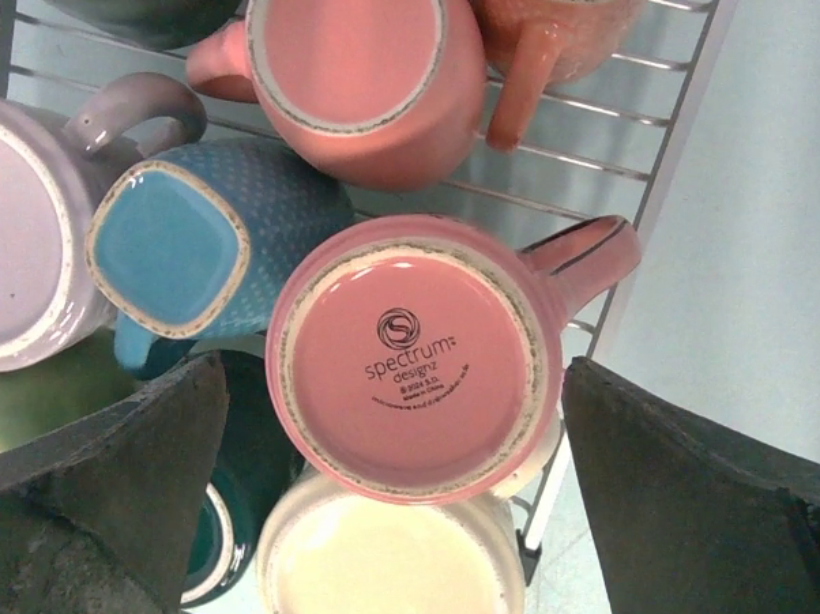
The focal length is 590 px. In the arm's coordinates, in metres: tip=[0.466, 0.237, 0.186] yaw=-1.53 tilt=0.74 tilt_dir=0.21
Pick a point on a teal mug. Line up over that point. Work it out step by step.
Teal mug: at (259, 463)
Where the gripper would land: (401, 350)
Offset right in the picture ≈ -0.065 m
Offset up in the picture ≈ -0.062 m
Picture right, in the arm's axes = (cos(yaw), sin(yaw)) = (cos(-1.53), sin(-1.53)) = (0.041, -0.999)
Picture up, in the arm's axes = (-sin(yaw), cos(yaw)) = (0.999, 0.041)
Move = offset right · picture right + offset up · picture up = -0.065 · (0.041, -0.999) + (-0.062) · (0.999, 0.041) = (-0.065, 0.062) m
New position = tip + move = (0.466, 0.237) + (-0.065, 0.062) = (0.401, 0.299) m
Distance to move = √((-0.065)² + 0.062²) = 0.090 m
Lined up already (within 0.02 m)? 0.090 ≥ 0.02, so no
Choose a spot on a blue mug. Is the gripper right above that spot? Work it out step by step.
Blue mug: at (218, 211)
Where the gripper would land: (401, 350)
Offset right in the picture ≈ -0.056 m
Offset up in the picture ≈ 0.038 m
Picture right, in the arm's axes = (cos(yaw), sin(yaw)) = (cos(-1.53), sin(-1.53)) = (0.041, -0.999)
Picture up, in the arm's axes = (-sin(yaw), cos(yaw)) = (0.999, 0.041)
Move = offset right · picture right + offset up · picture up = -0.056 · (0.041, -0.999) + 0.038 · (0.999, 0.041) = (0.036, 0.058) m
New position = tip + move = (0.466, 0.237) + (0.036, 0.058) = (0.502, 0.295) m
Distance to move = √(0.036² + 0.058²) = 0.068 m
Lined up (within 0.02 m)? 0.068 ≥ 0.02, so no
